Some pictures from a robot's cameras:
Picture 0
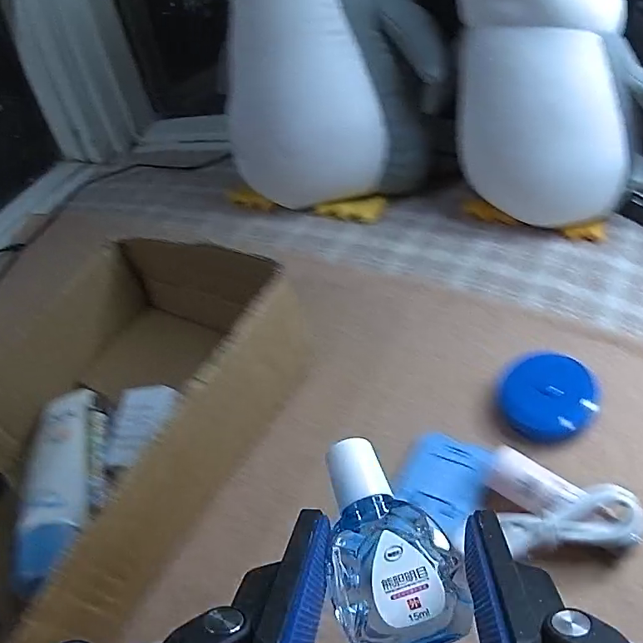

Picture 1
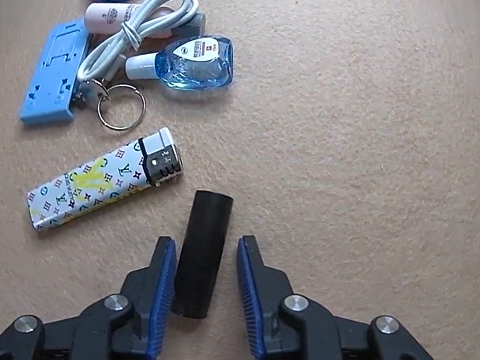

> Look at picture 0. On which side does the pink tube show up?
right
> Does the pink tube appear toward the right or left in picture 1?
left
